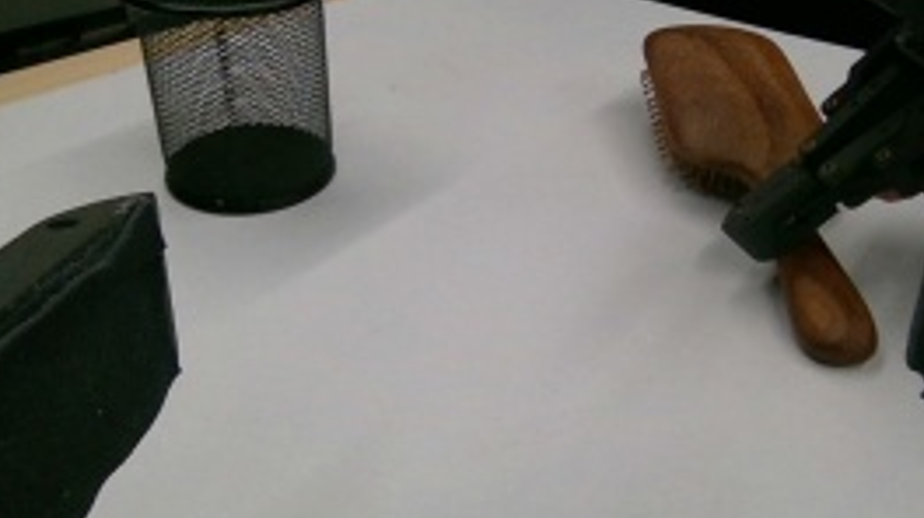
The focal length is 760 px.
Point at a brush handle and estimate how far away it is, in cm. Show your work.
Position in the image: (834, 334)
Edge pixels: (792, 322), (854, 290)
Size in pixels = sqrt((854 - 792)**2 + (322 - 290)**2) = 70 px
Actual size ~ 2.9 cm
Distance from the camera = focal length * actual size / size in pixels = 760 * 2.9 / 70 = 31.5 cm
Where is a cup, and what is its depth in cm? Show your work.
Position in the image: (229, 138)
Edge pixels: (153, 86), (328, 76)
Size in pixels = sqrt((328 - 153)**2 + (86 - 76)**2) = 175 px
Actual size ~ 7.5 cm
Distance from the camera = focal length * actual size / size in pixels = 760 * 7.5 / 175 = 32.6 cm
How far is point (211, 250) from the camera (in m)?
0.330
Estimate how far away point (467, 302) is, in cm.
31.1
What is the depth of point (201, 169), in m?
0.343
